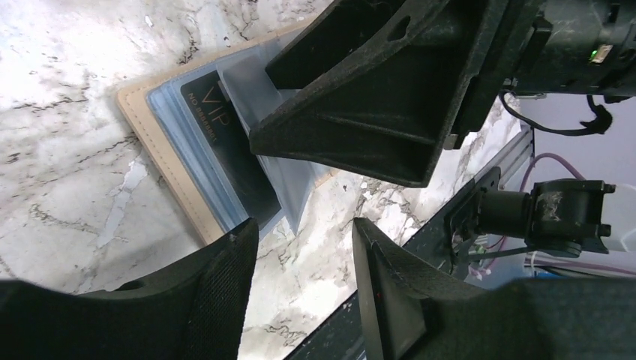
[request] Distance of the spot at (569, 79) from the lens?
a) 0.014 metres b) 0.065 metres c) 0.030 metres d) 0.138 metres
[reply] d
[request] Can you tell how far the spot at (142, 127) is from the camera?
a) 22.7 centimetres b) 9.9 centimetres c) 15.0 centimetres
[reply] c
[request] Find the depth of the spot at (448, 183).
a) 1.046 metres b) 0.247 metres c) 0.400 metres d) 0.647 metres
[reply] c
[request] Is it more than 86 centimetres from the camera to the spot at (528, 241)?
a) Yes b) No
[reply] b
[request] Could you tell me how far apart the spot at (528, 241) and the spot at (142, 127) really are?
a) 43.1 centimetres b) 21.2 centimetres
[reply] a
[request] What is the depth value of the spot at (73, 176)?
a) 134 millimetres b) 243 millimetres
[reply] a
